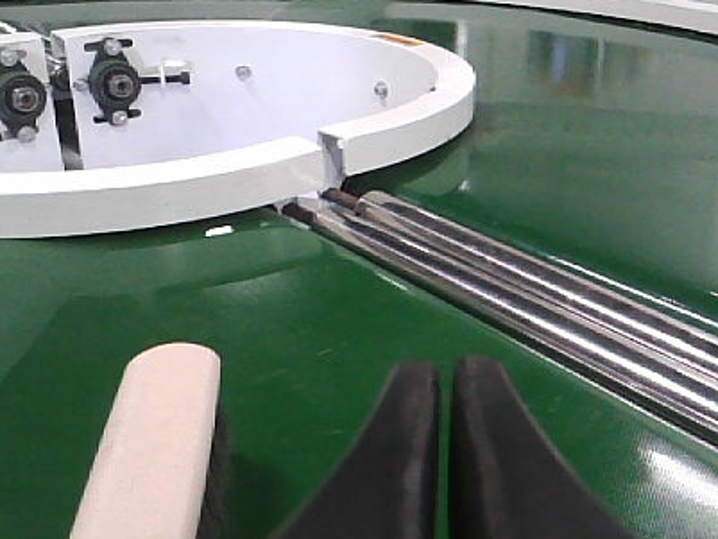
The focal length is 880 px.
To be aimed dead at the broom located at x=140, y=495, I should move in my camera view down.
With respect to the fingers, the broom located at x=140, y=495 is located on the left.
